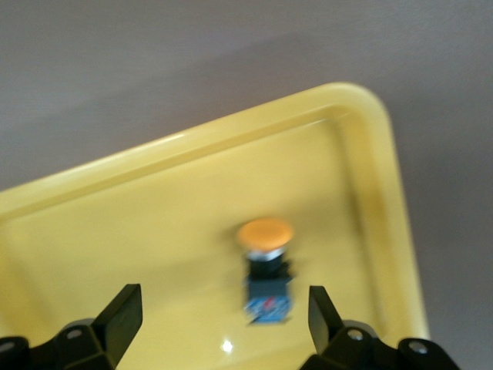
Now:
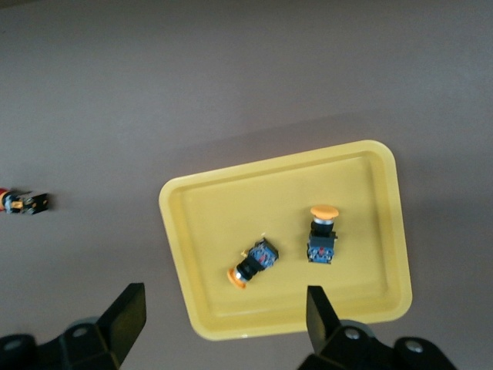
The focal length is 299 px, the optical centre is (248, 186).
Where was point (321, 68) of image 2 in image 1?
out of view
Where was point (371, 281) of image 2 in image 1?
hidden
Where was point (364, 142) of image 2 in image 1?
[328, 90]
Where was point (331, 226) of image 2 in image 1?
[282, 256]
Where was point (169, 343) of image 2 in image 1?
out of view
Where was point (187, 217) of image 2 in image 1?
[20, 269]
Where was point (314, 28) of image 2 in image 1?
out of view
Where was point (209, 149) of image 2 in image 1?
[26, 136]
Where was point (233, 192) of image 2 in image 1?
[95, 213]
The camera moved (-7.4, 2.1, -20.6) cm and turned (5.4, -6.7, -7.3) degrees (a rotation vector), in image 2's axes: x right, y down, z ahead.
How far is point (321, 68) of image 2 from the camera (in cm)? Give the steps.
In image 1: out of view, so can't triangulate
Depth by eye ≈ 40.7 cm
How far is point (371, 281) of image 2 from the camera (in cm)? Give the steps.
In image 1: hidden, so can't triangulate
Depth by eye ≈ 44.9 cm
